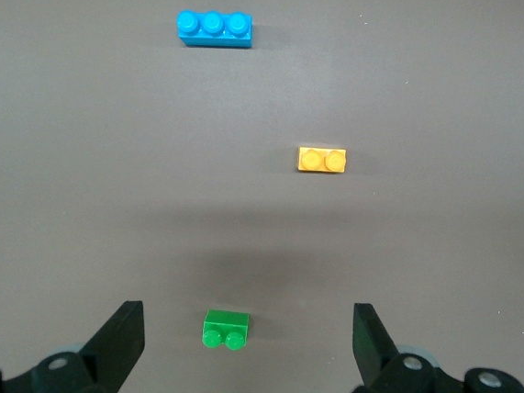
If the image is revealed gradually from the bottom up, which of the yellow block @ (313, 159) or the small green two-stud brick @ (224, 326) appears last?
the yellow block
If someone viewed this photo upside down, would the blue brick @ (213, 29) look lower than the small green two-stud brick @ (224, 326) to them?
yes
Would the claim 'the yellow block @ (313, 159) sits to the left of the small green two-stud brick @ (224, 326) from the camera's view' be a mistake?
yes
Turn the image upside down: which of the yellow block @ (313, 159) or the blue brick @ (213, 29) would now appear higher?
the yellow block
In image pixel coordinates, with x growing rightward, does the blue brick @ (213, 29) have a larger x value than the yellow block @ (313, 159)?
no
